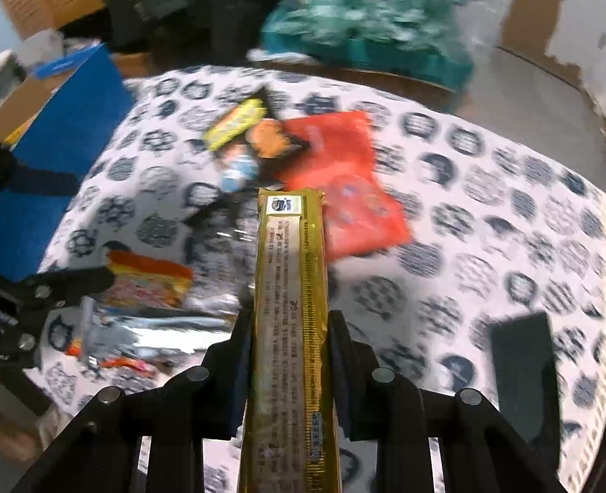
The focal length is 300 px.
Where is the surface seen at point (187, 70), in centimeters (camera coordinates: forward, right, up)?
(31.5, -14.9, 23.0)

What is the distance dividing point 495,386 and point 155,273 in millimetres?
279

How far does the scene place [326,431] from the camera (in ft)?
0.259

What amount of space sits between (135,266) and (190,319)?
0.076 metres

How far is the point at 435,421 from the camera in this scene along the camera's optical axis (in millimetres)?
62

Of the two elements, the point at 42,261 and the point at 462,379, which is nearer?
the point at 462,379

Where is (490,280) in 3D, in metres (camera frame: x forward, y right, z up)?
(0.217, 0.162, -0.029)

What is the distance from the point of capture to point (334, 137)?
0.247 m

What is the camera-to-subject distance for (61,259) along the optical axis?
8.71 inches

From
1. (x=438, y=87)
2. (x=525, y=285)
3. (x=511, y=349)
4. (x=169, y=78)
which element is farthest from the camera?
(x=438, y=87)

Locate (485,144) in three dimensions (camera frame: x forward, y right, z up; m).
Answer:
(0.244, 0.185, 0.102)

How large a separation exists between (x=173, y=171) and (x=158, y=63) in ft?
2.379

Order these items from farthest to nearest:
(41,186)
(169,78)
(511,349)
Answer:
(169,78) → (511,349) → (41,186)

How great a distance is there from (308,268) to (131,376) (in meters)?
0.178

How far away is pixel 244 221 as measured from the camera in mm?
210

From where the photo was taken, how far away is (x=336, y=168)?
0.758ft

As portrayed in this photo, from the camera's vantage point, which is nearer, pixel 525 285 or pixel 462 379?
pixel 462 379

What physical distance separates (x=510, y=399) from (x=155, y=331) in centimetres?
26.4

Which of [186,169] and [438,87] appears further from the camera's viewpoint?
[438,87]

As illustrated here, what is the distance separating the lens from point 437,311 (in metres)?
0.213

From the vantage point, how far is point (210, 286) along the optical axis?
202 millimetres

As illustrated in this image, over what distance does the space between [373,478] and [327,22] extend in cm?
48.3

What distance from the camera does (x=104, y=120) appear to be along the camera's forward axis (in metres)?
0.284
